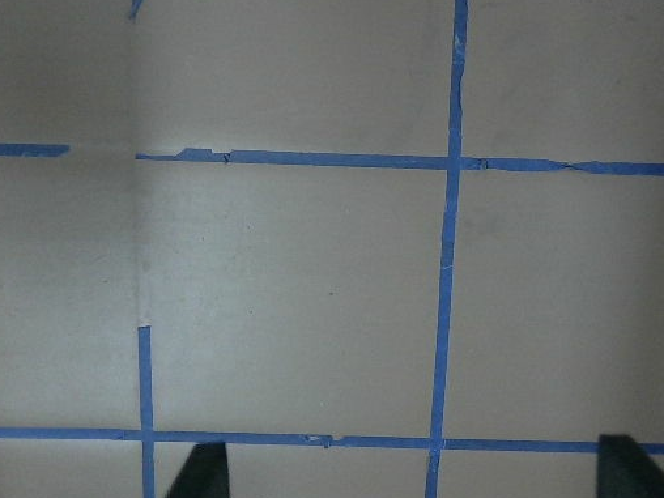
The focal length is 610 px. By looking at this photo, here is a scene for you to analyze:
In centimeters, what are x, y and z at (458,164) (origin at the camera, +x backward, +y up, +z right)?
(-47.6, 6.7, 10.0)

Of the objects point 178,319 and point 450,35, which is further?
point 178,319

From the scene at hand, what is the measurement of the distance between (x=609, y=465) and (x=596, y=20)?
411 millimetres

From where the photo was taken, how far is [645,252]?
483mm

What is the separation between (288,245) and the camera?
0.495m

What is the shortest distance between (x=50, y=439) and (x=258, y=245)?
249 millimetres

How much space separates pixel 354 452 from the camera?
528mm

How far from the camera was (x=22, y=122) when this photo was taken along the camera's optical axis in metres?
0.484

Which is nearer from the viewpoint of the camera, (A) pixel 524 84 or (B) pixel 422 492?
(A) pixel 524 84

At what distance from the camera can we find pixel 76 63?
0.474 m

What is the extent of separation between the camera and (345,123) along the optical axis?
473mm

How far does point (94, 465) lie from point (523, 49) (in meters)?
0.497

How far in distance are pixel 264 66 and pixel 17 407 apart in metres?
0.355

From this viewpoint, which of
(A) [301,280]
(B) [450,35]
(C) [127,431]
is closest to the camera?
(B) [450,35]

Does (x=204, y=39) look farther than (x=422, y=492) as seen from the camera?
No

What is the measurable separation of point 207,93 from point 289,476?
329 mm

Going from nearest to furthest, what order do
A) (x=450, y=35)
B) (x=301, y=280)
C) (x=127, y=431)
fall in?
1. (x=450, y=35)
2. (x=301, y=280)
3. (x=127, y=431)

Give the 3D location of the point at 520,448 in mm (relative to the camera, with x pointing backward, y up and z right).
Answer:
(-521, -173, 163)

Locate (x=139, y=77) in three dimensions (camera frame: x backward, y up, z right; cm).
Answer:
(-47.4, 13.2, -14.8)

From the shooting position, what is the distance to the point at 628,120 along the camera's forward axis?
1.522 feet

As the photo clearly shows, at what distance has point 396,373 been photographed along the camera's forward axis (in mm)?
512

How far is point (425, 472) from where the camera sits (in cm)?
52.9

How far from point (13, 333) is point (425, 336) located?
341 millimetres
